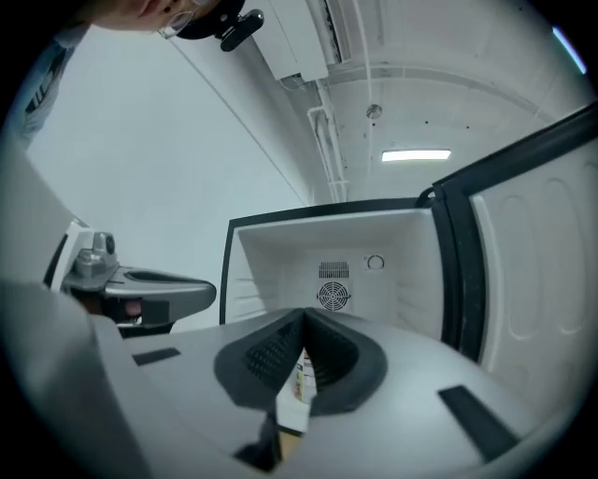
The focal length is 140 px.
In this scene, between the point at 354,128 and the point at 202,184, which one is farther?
the point at 354,128

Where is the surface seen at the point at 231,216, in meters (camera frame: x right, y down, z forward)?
(-0.458, -0.139, 0.870)

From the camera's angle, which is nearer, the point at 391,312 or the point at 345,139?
the point at 391,312

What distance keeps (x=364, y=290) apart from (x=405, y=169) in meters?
4.472

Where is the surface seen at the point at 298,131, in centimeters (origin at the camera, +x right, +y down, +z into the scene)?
(-4.3, -204.8, 234.7)

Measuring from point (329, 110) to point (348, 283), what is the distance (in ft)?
7.470

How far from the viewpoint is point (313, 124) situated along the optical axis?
5.155ft

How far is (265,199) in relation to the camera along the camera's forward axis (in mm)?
1289

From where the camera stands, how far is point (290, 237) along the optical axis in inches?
13.27

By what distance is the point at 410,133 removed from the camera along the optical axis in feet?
7.043

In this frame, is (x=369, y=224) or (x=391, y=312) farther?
(x=391, y=312)

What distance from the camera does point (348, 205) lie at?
9.34 inches

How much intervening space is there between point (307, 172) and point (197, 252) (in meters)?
2.779

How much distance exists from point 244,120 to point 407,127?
3173 mm

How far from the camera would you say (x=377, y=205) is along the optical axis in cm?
21.9

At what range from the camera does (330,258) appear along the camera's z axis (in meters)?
0.419

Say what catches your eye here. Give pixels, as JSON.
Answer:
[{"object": "bottle", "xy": [300, 374]}]

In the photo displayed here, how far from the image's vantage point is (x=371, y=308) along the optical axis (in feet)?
1.117
